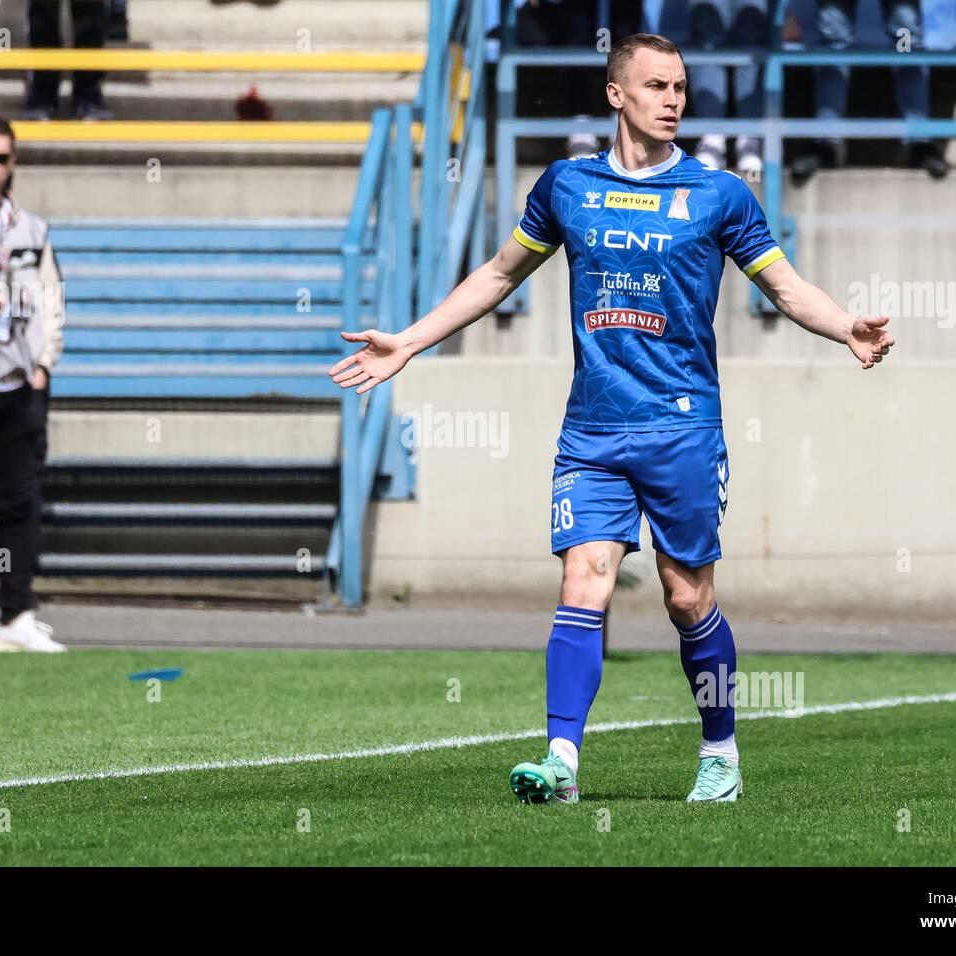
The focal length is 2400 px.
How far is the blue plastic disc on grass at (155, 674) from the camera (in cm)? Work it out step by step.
Edge pixels: (128, 677), (183, 673)
Real size across the line of sight: about 23.7 cm
Apparent size = sqrt((183 - 128)^2 + (677 - 673)^2) = 55 px
Depth = focal length * real size / apparent size = 2400 * 23.7 / 55 = 1034.2 cm
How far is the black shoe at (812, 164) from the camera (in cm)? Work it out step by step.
Edge pixels: (789, 163), (837, 163)
Real size across the line of sight: about 31.2 cm
Apparent size = 837 - 789 = 48 px
Depth = focal length * real size / apparent size = 2400 * 31.2 / 48 = 1560.0 cm
